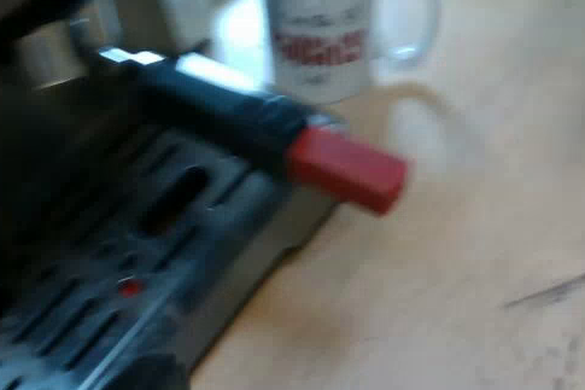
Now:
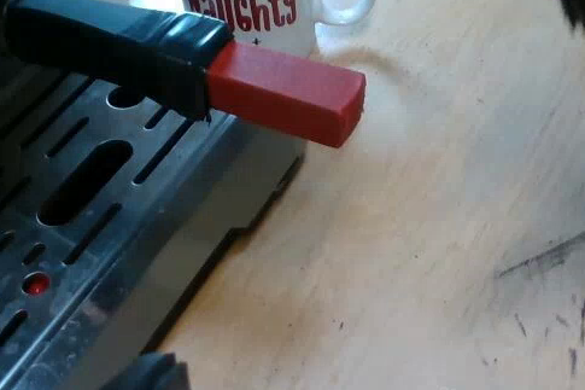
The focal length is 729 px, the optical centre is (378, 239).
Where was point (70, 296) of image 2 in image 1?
[155, 299]
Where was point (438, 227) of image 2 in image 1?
[459, 259]
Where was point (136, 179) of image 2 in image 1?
[213, 203]
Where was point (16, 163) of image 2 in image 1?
[117, 181]
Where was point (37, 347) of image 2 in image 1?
[126, 341]
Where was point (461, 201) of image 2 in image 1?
[481, 236]
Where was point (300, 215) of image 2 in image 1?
[343, 237]
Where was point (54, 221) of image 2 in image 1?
[147, 234]
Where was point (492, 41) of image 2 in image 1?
[528, 87]
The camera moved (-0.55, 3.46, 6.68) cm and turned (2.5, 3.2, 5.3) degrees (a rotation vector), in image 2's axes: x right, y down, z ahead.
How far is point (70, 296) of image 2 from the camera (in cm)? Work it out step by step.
Match in image 1: (155, 299)
Lens distortion: small
Corrected for the turn = (155, 299) rotated by (-2.5, -3.2, -5.3) degrees = (117, 355)
Shift in y = 355 - 296 = 59 px
Pixels from centre = 355 - 239 = 116 px
Depth = (focal length · move down - pixels from centre · move ahead) / shift = (729 · 3.46 - 116 · 6.68) / 59 = (2522.34 - 774.88) / 59 = 1747.46 / 59 = 29.6 cm
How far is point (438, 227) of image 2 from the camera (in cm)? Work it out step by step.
Match in image 1: (459, 259)
Lens distortion: small
Corrected for the turn = (459, 259) rotated by (-2.5, -3.2, -5.3) degrees = (421, 285)
Shift in y = 285 - 227 = 58 px
Pixels from centre = 285 - 239 = 46 px
Depth = (focal length · move down - pixels from centre · move ahead) / shift = (729 · 3.46 - 46 · 6.68) / 58 = (2522.34 - 307.28) / 58 = 2215.06 / 58 = 38.2 cm
